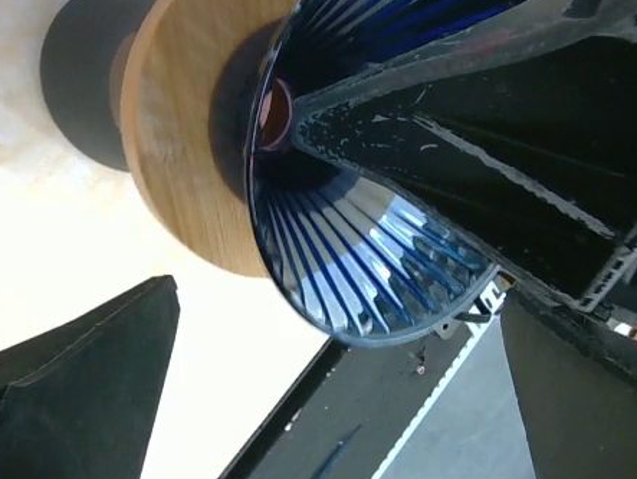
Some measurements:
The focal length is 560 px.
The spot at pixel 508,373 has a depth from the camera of 0.556 meters.
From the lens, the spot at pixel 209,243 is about 0.159 meters away.
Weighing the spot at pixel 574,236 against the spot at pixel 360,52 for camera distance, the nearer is the spot at pixel 574,236.
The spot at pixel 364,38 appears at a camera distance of 0.147 meters.
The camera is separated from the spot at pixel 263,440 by 0.395 meters.
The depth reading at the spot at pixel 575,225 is 0.111 meters.
